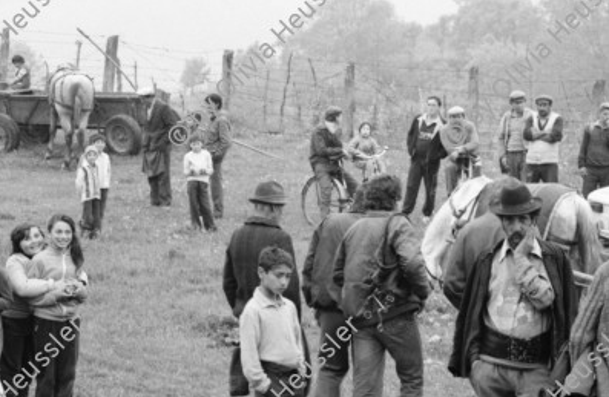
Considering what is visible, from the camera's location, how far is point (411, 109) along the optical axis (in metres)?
35.9

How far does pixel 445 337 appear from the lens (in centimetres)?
1357

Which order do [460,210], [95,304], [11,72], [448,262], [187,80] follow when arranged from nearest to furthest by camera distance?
[448,262] → [460,210] → [95,304] → [11,72] → [187,80]

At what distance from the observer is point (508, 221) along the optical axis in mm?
7611

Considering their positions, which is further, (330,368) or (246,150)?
(246,150)

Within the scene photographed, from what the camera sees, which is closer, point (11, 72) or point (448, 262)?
point (448, 262)

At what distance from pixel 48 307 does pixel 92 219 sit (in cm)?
683

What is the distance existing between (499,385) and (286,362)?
51.5 inches

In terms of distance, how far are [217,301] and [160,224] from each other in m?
3.85

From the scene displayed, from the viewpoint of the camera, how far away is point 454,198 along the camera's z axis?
35.1 ft

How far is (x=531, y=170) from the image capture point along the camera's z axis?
1829cm

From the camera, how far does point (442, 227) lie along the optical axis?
35.6ft

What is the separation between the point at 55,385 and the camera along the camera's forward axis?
994cm

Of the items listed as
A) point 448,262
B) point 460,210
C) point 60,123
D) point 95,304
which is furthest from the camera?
point 60,123

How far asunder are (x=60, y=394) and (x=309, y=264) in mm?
2126

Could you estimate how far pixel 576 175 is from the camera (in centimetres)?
2550

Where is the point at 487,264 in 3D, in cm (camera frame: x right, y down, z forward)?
(104, 38, 762)

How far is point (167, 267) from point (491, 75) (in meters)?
56.9

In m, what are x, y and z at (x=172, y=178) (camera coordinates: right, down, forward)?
(-2.20, -0.33, 22.04)

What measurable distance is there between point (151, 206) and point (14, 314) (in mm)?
9332

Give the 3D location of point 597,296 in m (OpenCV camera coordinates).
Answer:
(1.55, 0.52, 7.07)

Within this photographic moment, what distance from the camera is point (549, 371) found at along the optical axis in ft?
24.5
